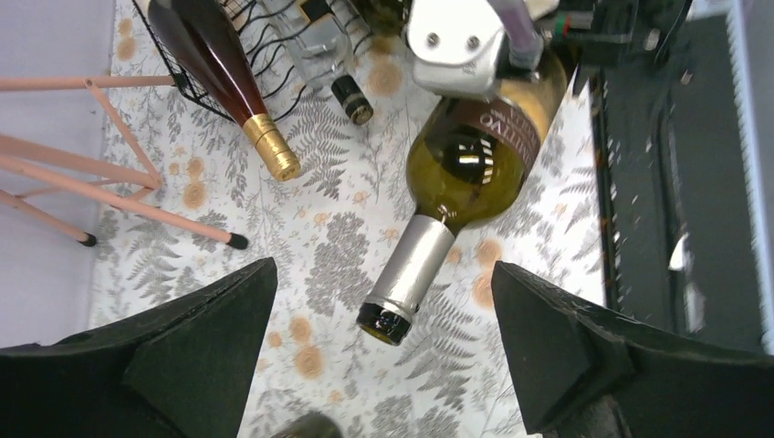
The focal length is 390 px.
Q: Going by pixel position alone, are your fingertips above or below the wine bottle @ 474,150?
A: below
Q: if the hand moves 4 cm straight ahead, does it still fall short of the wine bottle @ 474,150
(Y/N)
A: Y
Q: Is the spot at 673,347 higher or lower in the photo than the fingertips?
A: lower
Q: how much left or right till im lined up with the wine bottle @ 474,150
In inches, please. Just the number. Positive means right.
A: 2.0
